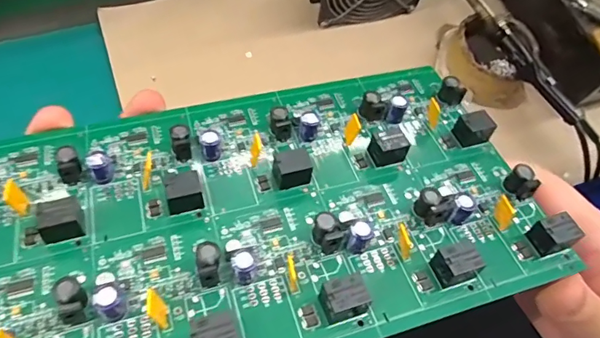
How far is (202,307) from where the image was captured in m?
0.18

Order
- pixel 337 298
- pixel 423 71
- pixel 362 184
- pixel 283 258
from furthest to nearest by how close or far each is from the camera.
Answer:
pixel 423 71, pixel 362 184, pixel 283 258, pixel 337 298

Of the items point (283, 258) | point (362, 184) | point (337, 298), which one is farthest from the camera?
point (362, 184)

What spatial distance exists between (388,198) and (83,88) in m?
0.35

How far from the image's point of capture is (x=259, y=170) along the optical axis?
0.22 metres

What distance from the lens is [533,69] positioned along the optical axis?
1.414 ft

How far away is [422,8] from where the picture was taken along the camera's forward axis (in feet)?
1.82

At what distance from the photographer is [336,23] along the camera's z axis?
49.8 cm

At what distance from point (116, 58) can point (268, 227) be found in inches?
13.25

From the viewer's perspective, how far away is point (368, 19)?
49.9 cm

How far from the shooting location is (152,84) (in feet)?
1.48

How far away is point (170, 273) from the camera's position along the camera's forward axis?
182mm

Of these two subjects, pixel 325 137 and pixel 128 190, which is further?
pixel 325 137

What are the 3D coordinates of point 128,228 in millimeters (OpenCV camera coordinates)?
(-73, 25, 192)

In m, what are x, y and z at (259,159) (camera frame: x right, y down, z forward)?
(-0.020, -0.005, 0.219)

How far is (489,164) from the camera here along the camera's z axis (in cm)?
23.4

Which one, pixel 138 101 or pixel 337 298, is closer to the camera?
pixel 337 298

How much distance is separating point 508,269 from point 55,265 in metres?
0.19

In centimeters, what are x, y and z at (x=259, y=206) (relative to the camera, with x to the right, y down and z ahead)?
(-1.8, 1.6, 20.5)

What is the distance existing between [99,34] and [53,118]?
28.9 centimetres

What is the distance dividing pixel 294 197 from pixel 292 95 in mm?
66
